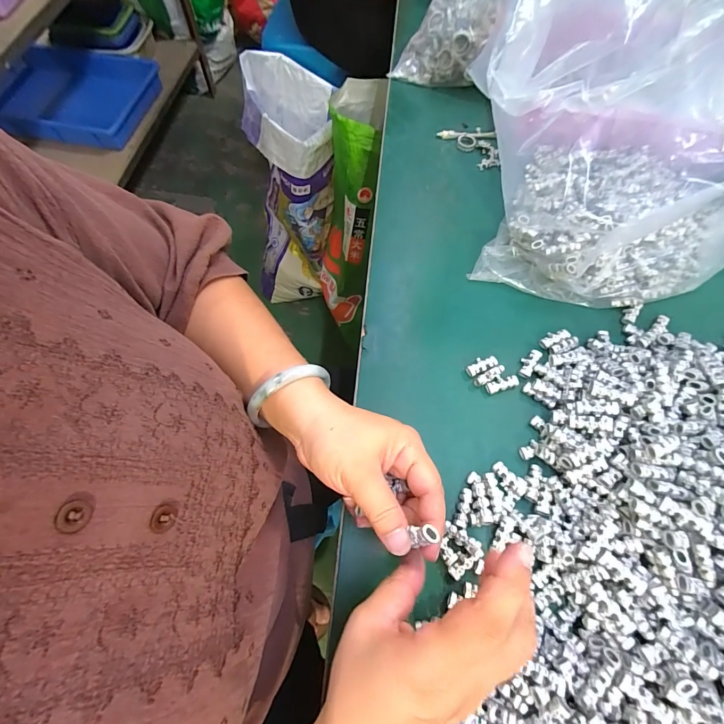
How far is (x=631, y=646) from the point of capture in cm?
24.5

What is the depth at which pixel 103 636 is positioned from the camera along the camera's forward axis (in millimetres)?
151

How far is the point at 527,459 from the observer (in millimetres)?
315

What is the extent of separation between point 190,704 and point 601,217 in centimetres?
47.4

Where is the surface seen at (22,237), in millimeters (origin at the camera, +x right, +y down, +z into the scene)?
(-152, -56, 165)

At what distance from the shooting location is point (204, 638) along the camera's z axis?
0.595 ft

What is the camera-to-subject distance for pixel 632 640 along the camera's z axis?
247 mm

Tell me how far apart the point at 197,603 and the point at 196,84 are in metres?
1.913

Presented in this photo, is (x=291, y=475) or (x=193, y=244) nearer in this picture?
(x=193, y=244)

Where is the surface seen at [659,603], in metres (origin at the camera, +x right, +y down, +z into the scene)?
(0.197, 0.160, 0.245)

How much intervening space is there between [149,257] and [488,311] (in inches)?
12.01

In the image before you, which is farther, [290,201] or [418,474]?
[290,201]

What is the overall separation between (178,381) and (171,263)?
126 mm

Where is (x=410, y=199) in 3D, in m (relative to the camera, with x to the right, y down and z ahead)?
(0.057, -0.191, 0.434)

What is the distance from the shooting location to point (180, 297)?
28.0cm

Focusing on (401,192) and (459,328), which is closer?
(459,328)

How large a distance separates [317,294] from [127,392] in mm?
994

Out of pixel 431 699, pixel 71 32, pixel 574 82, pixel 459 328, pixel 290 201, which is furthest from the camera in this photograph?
pixel 71 32

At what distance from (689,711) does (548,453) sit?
0.540 feet

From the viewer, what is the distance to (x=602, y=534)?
10.40 inches

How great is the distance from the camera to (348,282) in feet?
2.814

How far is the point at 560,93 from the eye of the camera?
23.7 centimetres

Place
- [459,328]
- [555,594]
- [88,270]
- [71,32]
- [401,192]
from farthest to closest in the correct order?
[71,32], [401,192], [459,328], [555,594], [88,270]
